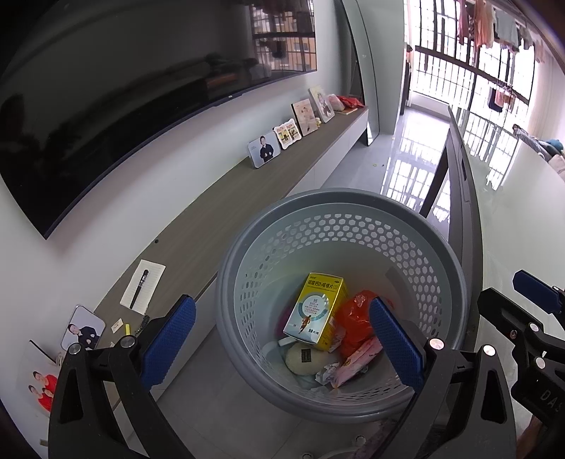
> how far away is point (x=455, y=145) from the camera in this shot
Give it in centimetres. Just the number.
50.8
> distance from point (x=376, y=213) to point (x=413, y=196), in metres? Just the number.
1.359
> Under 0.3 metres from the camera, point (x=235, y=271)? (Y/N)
Y
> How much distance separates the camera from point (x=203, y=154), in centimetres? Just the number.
75.7
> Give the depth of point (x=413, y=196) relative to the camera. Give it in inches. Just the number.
52.5
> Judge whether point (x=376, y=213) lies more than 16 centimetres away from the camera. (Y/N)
Y
